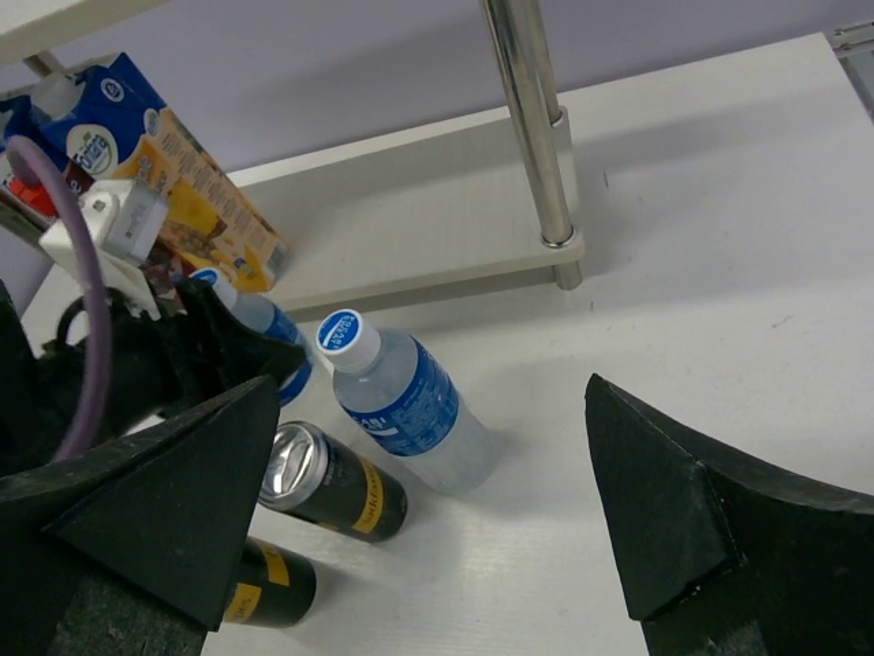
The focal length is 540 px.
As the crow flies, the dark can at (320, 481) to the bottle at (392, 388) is 7.7 centimeters.
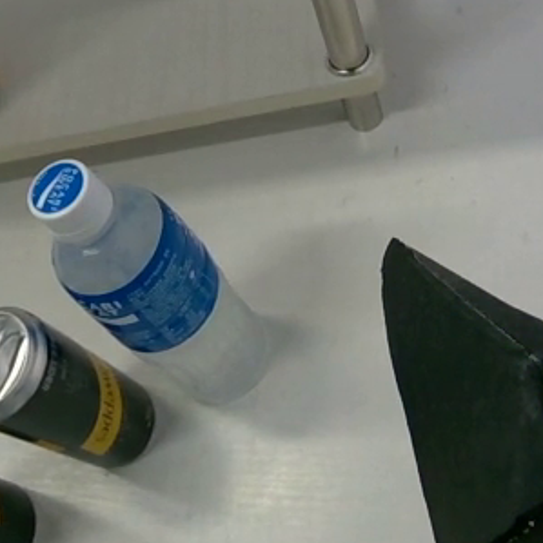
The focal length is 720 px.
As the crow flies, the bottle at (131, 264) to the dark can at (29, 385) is 7.7 centimeters.
